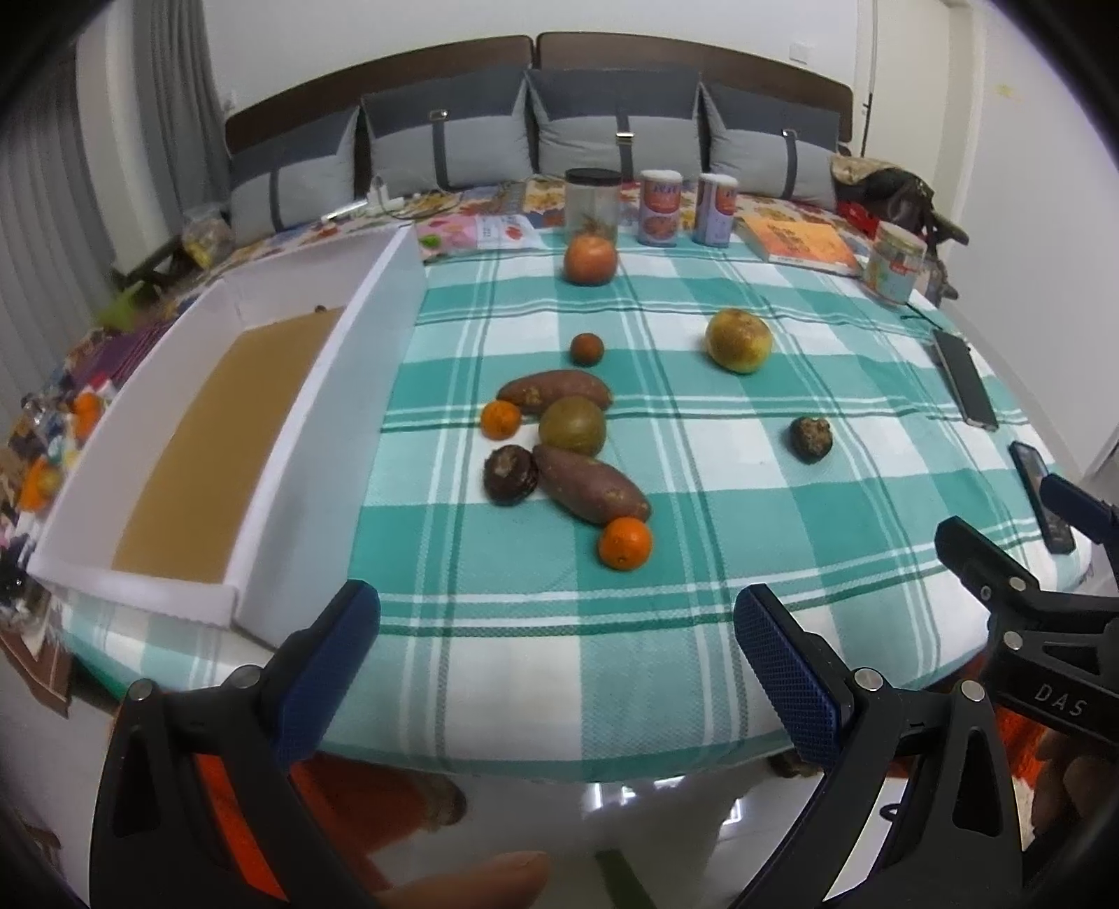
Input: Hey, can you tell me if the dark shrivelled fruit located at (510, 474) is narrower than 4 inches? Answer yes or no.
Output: yes
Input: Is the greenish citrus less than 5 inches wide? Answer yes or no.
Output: yes
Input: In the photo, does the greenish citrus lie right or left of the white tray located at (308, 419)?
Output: right
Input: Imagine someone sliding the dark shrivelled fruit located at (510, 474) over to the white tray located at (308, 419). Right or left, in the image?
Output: left
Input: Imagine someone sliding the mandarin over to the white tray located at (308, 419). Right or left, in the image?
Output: left
